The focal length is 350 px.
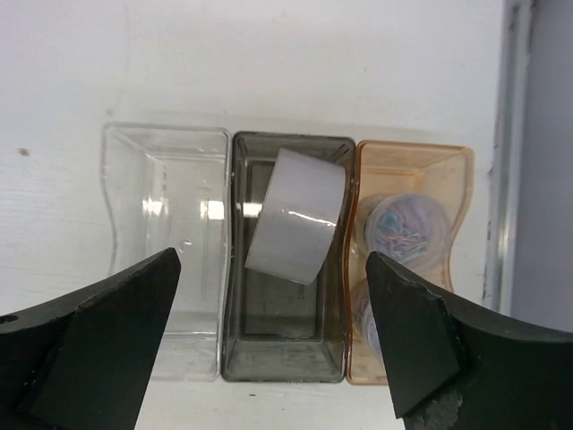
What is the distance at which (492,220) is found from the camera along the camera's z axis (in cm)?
30.7

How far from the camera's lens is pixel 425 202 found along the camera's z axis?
24.1 cm

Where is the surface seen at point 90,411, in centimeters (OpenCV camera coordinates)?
(-4.8, 4.7, 8.5)

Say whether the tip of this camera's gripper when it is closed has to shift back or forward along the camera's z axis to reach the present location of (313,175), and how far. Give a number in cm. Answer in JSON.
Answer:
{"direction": "forward", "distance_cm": 6.9}

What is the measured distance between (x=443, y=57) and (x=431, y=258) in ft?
0.588

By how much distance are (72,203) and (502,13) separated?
400 mm

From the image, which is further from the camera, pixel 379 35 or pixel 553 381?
pixel 379 35

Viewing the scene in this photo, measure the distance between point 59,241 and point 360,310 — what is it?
0.239 metres

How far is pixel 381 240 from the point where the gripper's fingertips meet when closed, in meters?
0.124

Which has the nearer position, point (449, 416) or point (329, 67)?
point (449, 416)

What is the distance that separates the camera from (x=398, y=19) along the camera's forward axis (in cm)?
29.8

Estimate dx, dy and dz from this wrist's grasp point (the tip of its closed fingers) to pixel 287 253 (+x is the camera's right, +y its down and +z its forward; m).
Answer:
(0.007, 0.003, 0.054)

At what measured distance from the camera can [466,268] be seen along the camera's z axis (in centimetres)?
30.1

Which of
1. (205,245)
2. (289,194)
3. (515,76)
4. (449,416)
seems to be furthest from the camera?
(515,76)

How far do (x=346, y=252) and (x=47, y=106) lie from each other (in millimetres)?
260

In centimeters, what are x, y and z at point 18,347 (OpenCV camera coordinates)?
(-4.8, 2.2, 6.2)

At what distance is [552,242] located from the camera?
0.301m

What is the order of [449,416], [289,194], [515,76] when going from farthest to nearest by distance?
1. [515,76]
2. [289,194]
3. [449,416]

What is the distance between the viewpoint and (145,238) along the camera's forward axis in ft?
0.920

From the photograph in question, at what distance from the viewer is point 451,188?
24.9 centimetres

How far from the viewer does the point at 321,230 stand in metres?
0.204

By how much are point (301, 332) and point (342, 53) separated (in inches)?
9.29

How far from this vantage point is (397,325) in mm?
111

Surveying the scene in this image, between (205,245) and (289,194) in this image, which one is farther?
(205,245)

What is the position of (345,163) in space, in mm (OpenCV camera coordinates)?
(40, -39, 243)

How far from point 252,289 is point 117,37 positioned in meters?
0.231

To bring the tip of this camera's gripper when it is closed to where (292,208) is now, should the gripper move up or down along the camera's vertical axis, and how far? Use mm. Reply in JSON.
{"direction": "up", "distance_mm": 24}
